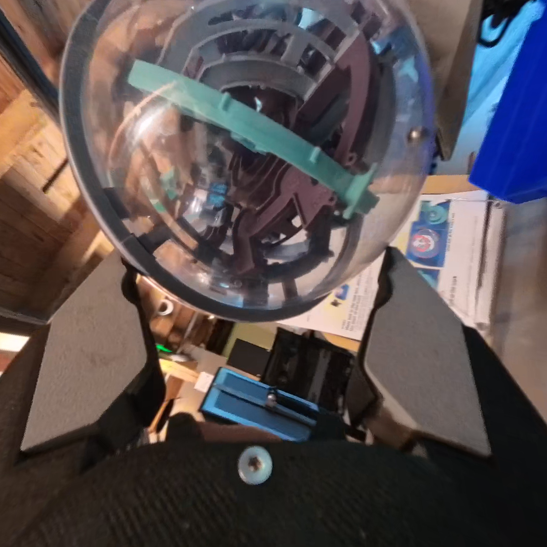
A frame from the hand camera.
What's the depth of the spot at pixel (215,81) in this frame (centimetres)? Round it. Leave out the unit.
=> 9
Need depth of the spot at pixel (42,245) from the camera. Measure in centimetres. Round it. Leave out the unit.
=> 274
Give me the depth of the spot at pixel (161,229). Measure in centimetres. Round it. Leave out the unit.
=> 10
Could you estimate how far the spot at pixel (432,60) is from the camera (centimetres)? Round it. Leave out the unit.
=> 13
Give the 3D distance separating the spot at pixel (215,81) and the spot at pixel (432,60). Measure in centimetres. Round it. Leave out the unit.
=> 10
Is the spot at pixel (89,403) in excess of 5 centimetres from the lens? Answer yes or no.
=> Yes.
